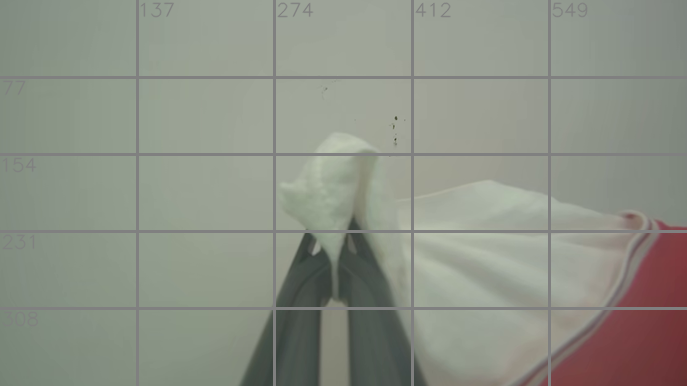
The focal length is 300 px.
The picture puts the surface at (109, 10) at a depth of 33.7 cm.
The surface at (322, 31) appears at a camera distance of 39.1 cm.
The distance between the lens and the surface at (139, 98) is 34.7 cm.
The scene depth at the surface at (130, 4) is 34.1 cm.
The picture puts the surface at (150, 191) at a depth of 35.2 cm.
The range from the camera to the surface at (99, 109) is 33.7 cm.
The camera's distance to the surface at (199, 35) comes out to 35.8 cm.
